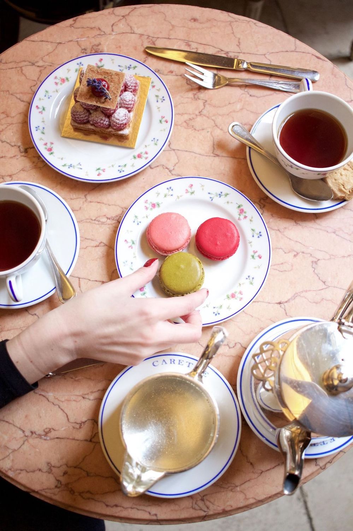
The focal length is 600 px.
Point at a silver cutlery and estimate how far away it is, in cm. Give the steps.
Position in the image: (230, 62)
Edge pixels: (146, 49), (318, 76)
Span in pixels = sqrt((318 - 146)**2 + (76 - 49)**2) = 174 px
True span ~ 21.3 cm
Depth = focal length * true span / span in pixels = 600 * 21.3 / 174 = 73.4 cm
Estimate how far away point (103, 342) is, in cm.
60.5
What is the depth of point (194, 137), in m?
0.716
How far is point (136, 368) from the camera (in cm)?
62.4
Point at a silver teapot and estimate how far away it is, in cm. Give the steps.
Position in the image: (310, 385)
Edge pixels: (287, 493), (352, 283)
Span in pixels = sqrt((352 - 287)**2 + (493 - 283)**2) = 220 px
True span ~ 20.0 cm
Depth = focal length * true span / span in pixels = 600 * 20.0 / 220 = 54.5 cm
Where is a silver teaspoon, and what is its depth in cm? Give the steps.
Position in the image: (56, 267)
Edge pixels: (29, 186), (68, 300)
Span in pixels = sqrt((68 - 29)**2 + (300 - 186)**2) = 120 px
True span ~ 13.0 cm
Depth = focal length * true span / span in pixels = 600 * 13.0 / 120 = 65.0 cm
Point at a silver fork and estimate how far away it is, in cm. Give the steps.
Position in the image: (223, 80)
Edge pixels: (184, 74), (299, 88)
Span in pixels = sqrt((299 - 184)**2 + (88 - 74)**2) = 116 px
True span ~ 14.1 cm
Depth = focal length * true span / span in pixels = 600 * 14.1 / 116 = 72.9 cm
